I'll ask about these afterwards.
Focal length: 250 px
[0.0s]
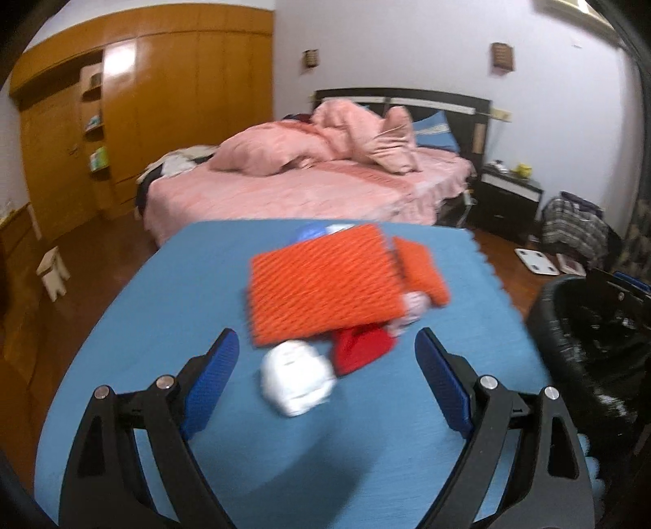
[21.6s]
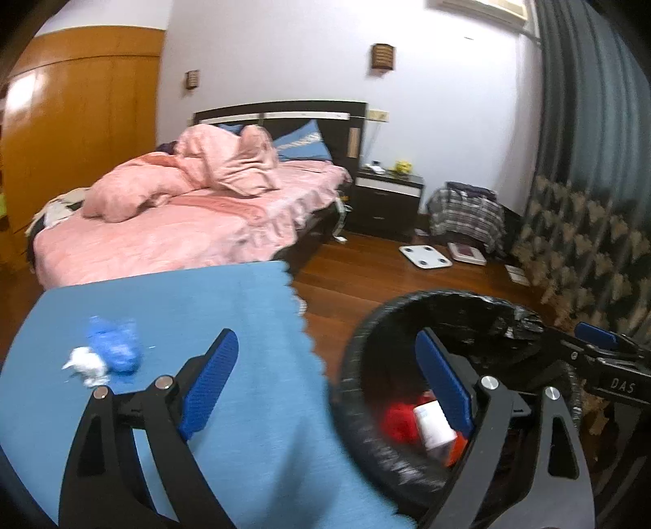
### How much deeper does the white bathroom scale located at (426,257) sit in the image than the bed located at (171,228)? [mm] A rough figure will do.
925 millimetres

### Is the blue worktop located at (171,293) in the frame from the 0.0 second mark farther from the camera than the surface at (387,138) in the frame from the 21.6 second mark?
nope

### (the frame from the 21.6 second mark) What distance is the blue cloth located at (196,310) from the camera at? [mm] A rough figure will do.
326 millimetres

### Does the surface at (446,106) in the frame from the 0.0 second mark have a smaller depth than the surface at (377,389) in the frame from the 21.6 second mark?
nope

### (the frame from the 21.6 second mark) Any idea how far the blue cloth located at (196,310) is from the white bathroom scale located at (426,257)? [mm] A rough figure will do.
1560 millimetres

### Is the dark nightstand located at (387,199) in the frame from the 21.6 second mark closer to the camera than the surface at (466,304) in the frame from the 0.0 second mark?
nope

